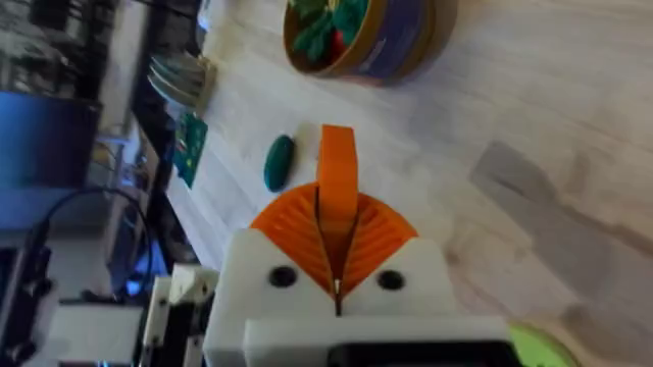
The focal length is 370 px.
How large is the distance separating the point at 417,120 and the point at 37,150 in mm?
1656

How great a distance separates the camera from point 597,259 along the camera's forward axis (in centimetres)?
26.5

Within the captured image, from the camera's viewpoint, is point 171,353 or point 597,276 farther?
point 171,353

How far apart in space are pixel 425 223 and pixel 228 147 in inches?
18.60

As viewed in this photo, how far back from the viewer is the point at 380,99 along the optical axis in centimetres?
43.4

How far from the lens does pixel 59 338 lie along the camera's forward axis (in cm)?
37.4

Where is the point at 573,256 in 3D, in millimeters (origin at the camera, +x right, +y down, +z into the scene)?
(180, 58, 276)

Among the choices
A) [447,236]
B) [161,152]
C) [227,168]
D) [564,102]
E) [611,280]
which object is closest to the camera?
[611,280]

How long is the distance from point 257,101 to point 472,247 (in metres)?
0.46

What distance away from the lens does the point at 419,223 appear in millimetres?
378

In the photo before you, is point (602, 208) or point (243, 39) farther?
point (243, 39)

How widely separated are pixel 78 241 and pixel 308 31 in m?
3.23

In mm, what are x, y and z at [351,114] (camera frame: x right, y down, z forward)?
(26, -80, 468)

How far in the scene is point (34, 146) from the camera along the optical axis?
145.4 centimetres

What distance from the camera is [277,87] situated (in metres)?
0.61

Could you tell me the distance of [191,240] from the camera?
822mm

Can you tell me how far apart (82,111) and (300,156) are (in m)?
1.26

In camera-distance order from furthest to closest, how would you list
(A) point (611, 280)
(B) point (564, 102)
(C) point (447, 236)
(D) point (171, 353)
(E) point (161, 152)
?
(E) point (161, 152) > (D) point (171, 353) > (C) point (447, 236) > (B) point (564, 102) > (A) point (611, 280)

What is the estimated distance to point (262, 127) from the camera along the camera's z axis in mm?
631

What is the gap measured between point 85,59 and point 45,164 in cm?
169.4

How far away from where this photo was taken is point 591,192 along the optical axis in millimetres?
270

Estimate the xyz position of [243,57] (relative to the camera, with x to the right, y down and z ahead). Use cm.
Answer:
(-16.8, -23.1, 71.6)
